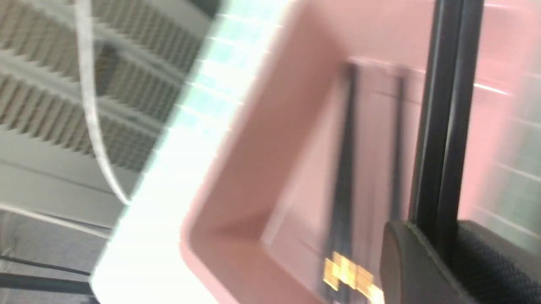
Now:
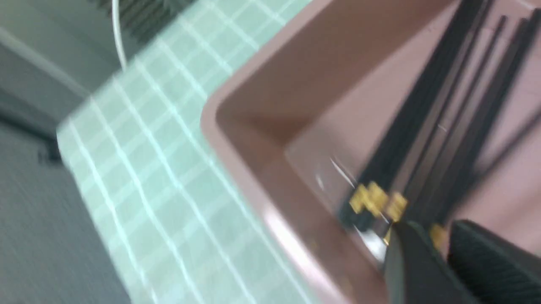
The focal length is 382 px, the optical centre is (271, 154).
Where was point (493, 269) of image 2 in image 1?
on the gripper
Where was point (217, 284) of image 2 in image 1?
out of view
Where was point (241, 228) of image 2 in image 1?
out of view
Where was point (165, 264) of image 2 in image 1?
out of view
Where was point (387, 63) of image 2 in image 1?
[311, 140]
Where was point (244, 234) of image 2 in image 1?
out of view
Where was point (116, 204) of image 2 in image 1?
out of view
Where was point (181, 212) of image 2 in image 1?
out of view
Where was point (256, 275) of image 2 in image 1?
out of view
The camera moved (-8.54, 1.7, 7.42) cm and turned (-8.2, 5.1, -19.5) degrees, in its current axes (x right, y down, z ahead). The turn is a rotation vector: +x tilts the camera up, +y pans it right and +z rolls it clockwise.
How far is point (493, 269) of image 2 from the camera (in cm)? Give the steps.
In image 1: it moves with the camera, so can't triangulate
Estimated depth ≈ 9.4 cm
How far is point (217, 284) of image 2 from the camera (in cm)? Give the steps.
In image 1: out of view, so can't triangulate
Estimated depth ≈ 33.9 cm
